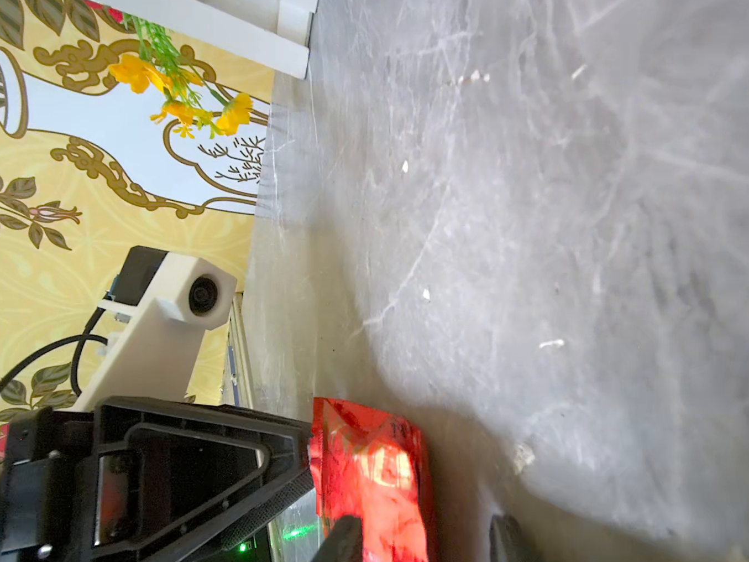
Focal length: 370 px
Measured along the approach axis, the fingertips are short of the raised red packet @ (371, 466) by 2.4 cm.
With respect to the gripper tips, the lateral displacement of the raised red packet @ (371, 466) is 1.6 cm left.
